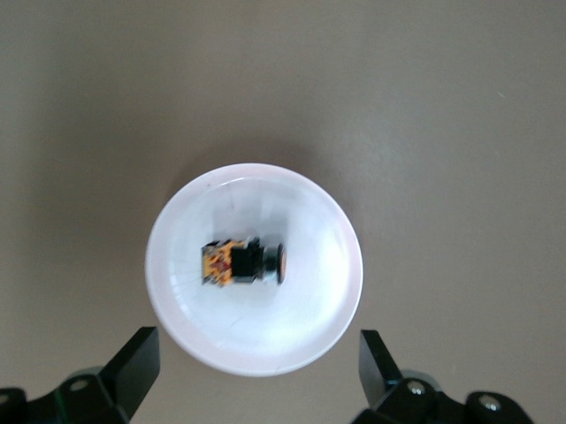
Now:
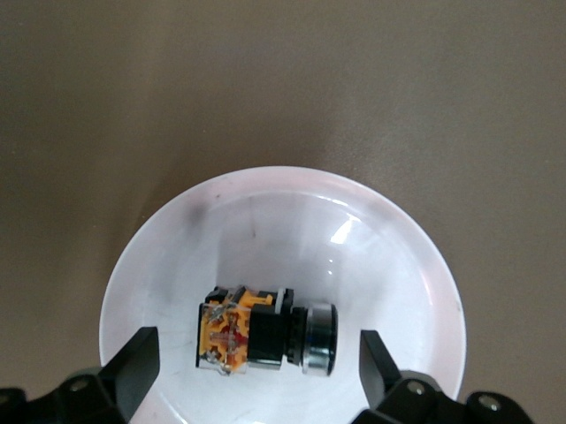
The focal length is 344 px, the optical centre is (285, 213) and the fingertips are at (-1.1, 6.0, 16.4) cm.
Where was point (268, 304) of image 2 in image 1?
[241, 245]
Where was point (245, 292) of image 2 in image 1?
[230, 241]
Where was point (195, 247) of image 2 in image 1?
[198, 217]
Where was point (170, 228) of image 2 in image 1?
[181, 207]
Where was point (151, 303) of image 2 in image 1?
[175, 255]
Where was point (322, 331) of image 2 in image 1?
[272, 258]
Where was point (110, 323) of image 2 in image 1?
[150, 269]
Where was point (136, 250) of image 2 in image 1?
[162, 223]
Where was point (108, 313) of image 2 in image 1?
[149, 263]
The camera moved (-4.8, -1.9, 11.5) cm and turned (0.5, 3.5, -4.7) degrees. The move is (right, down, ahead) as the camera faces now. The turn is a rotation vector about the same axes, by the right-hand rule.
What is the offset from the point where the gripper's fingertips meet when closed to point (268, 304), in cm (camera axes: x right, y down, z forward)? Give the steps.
Match in image 1: (241, 245)
Lens distortion: small
Corrected for the turn = (241, 245) rotated by (-0.5, -3.5, 4.7) degrees = (217, 244)
Shift in y = 244 - 304 = -60 px
Pixels from centre = 244 - 213 = 31 px
Depth = (focal length × move down - pixels from centre × move ahead) / shift = (344 × (-1.9) - 31 × 11.5) / (-60) = (-653.6 - 356.5) / (-60) = -1010.1 / (-60) = 16.8 cm
Right of the camera = (x - centre x) × depth / focal length = (268 - 285) × 16.8 / 344 = -0.8 cm
Down from the camera = (y - centre y) × depth / focal length = (304 - 213) × 16.8 / 344 = 4.4 cm
Offset = (right, down, depth) - fingertips = (-0.8, 4.4, 16.8) - (-1.1, 6.0, 16.4) = (0.3, -1.6, 0.4) cm
Would closing now pinch that exact spot? maybe
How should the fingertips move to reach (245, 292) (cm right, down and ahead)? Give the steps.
Match in image 1: (230, 241)
Lens distortion: small
Corrected for the turn = (230, 241) rotated by (-0.5, -3.5, 4.7) degrees = (206, 239)
Shift in y = 239 - 292 = -53 px
Pixels from centre = 239 - 213 = 26 px
Depth = (focal length × move down - pixels from centre × move ahead) / shift = (344 × (-1.9) - 26 × 11.5) / (-53) = (-653.6 - 299) / (-53) = -952.6 / (-53) = 18.0 cm
Right of the camera = (x - centre x) × depth / focal length = (245 - 285) × 18.0 / 344 = -2.1 cm
Down from the camera = (y - centre y) × depth / focal length = (292 - 213) × 18.0 / 344 = 4.1 cm
Offset = (right, down, depth) - fingertips = (-2.1, 4.1, 18.0) - (-1.1, 6.0, 16.4) = (-1.0, -1.9, 1.6) cm
Would closing now pinch that exact spot? no
